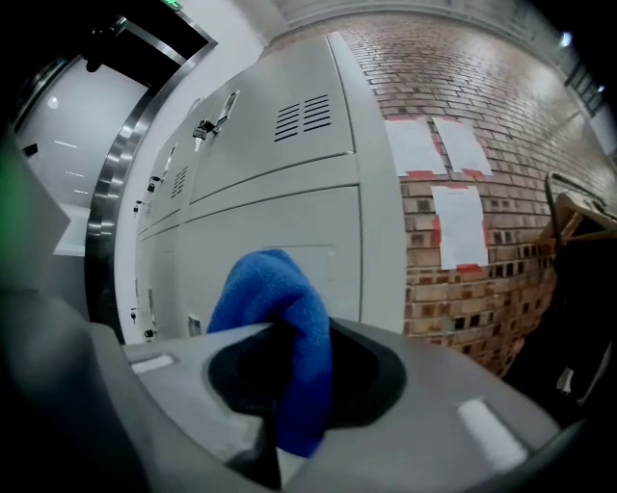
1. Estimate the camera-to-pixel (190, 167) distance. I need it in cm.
Its depth is about 22.7 centimeters.
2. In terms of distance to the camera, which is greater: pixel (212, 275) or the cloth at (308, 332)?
Probably pixel (212, 275).
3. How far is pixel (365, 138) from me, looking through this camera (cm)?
I'd estimate 10.6 centimeters.
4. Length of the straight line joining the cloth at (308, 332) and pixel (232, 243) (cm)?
About 12.1 centimeters, straight-line.
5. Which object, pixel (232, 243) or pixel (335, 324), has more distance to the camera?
I'd go with pixel (232, 243).
